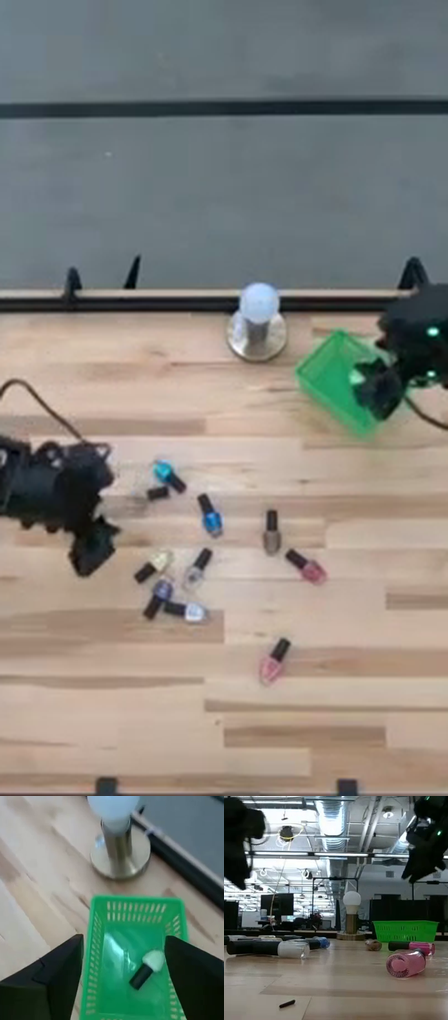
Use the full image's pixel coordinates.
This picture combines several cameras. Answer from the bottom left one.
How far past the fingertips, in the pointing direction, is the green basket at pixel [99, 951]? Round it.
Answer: ~13 cm
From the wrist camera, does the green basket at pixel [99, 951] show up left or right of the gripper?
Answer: Left
